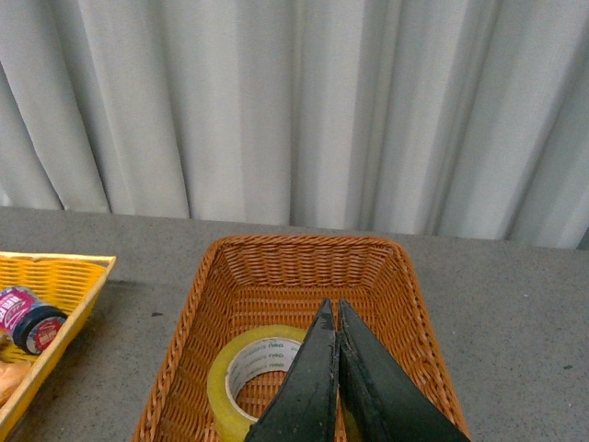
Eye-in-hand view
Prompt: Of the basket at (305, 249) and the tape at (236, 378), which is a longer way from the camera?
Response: The basket

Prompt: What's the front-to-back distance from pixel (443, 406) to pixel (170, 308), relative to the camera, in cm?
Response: 17.4 centimeters

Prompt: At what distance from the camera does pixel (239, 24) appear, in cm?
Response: 44.0 centimeters

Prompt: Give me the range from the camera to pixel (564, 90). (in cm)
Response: 47.8 centimeters

